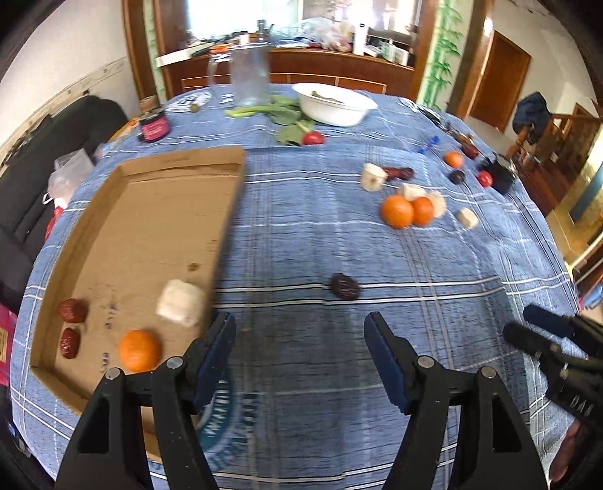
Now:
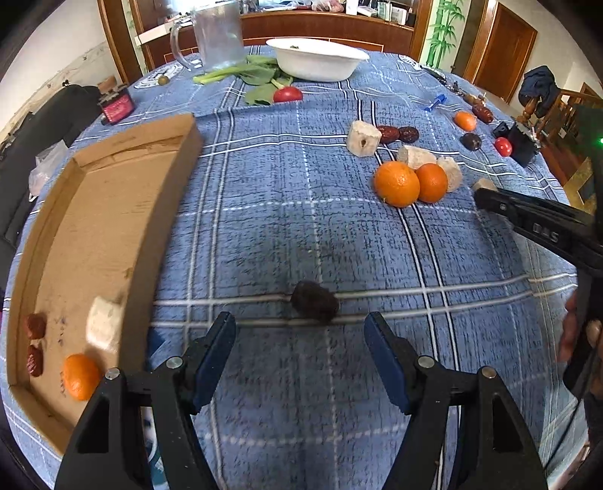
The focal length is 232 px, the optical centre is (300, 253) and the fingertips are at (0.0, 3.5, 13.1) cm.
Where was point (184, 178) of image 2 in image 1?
[238, 199]
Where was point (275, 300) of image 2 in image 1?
[316, 287]
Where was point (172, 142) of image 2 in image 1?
[222, 167]
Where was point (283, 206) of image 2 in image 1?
[317, 225]
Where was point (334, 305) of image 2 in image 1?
[358, 290]
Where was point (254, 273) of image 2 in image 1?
[300, 269]
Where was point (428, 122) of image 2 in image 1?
[422, 163]
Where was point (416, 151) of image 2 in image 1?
[411, 187]
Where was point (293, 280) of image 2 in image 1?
[327, 275]
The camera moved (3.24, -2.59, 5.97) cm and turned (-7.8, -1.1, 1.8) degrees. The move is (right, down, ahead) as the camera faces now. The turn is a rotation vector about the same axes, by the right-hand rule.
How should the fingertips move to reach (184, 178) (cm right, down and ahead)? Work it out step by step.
In image 1: (238, 199)
Lens distortion: too large to triangulate
Depth ≈ 16.7 cm
Right of the camera ≈ -9.6 cm
Down from the camera ≈ -6.2 cm
Offset = (right, down, depth) − fingertips = (-9.6, -6.2, 16.7) − (0.0, 3.5, 13.1) = (-9.6, -9.7, 3.6) cm
Between the fingers? no
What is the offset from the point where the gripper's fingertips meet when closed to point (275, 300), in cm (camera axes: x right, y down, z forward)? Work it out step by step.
In image 1: (316, 287)
Lens distortion: small
Corrected for the turn = (316, 287) rotated by (7.8, 1.1, -1.8) degrees = (321, 255)
Shift in x = 321 − 275 = 46 px
Pixels from centre = 321 − 300 = 21 px
Depth = (focal length × move right − pixels from centre × move ahead) ÷ shift = (232 × 3.24 − 21 × 5.97) ÷ 46 = (751.68 − 125.37) ÷ 46 = 626.31 ÷ 46 = 13.6 cm
Right of the camera = (x − centre x) × depth ÷ focal length = (275 − 300) × 13.6 ÷ 232 = -1.5 cm
Down from the camera = (y − centre y) × depth ÷ focal length = (300 − 253) × 13.6 ÷ 232 = 2.8 cm
Offset = (right, down, depth) − fingertips = (-1.5, 2.8, 13.6) − (0.0, 3.5, 13.1) = (-1.5, -0.7, 0.5) cm
Between the fingers? maybe
